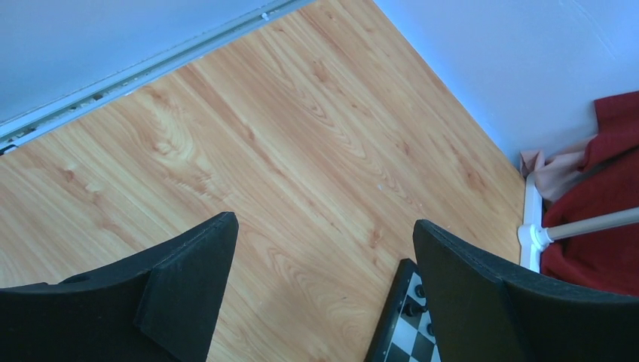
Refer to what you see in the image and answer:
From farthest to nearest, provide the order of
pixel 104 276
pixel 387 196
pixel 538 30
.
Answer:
pixel 538 30 > pixel 387 196 > pixel 104 276

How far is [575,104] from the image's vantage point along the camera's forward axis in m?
0.604

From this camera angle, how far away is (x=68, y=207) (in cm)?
27.4

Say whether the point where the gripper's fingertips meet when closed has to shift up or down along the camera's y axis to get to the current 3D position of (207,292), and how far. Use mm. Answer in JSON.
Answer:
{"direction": "down", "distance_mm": 20}

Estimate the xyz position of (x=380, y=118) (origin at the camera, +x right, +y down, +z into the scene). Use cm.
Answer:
(9.2, -10.9, 53.4)

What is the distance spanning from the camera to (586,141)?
1.974 feet

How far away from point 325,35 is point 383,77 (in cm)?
12.7

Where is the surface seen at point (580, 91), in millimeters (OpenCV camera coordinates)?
(465, -169, 585)

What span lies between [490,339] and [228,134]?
1.147 feet

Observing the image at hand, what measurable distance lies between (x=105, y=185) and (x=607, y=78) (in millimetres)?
757

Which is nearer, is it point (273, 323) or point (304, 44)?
point (273, 323)

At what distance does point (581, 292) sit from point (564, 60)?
26.26 inches

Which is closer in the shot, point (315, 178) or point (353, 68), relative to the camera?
point (315, 178)

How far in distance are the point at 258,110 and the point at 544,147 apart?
61.2cm

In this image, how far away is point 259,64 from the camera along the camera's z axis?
0.440 metres

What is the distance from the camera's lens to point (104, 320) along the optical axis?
2.44 inches

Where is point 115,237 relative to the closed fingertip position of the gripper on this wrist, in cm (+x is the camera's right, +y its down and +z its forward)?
(-18.4, 2.9, 13.4)

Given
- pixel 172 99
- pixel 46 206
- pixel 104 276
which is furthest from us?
pixel 172 99

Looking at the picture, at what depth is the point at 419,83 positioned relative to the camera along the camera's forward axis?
0.635m

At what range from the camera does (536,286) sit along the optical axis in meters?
0.072

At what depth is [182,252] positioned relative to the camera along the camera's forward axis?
3.81 inches

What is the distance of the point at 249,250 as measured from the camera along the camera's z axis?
34.3cm

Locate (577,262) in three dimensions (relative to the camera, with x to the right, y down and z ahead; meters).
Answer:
(0.447, 0.137, 0.569)

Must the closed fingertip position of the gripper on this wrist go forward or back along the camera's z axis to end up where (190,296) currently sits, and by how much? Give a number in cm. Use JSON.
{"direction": "back", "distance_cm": 4.9}

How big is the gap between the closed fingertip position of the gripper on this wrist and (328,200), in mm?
270

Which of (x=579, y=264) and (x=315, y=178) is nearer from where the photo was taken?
(x=315, y=178)

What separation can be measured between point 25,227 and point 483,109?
0.753 m
